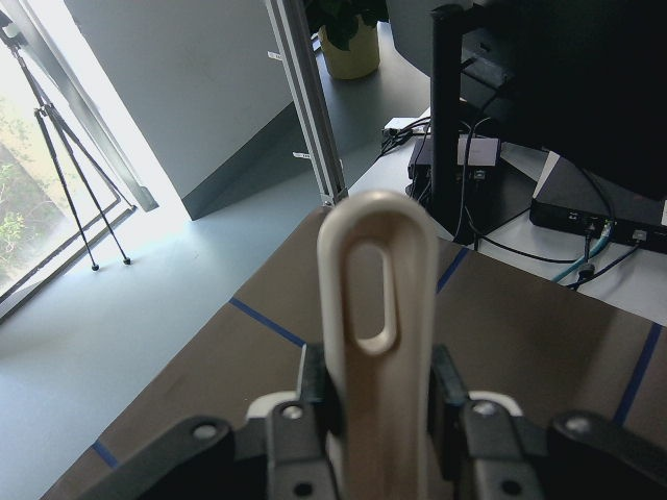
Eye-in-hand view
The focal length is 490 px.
Looking at this photo, what's the depth of point (11, 357) (inches)? Tell me briefly.
Answer: 68.3 inches, roughly.
What depth does the camera see point (24, 233) at (inches)? Tell me briefly.
Answer: Depth: 74.7 inches.
Please report the distance between the lens and point (162, 452). [inches] Answer in a sentence.
Answer: It's 3.8 inches away.
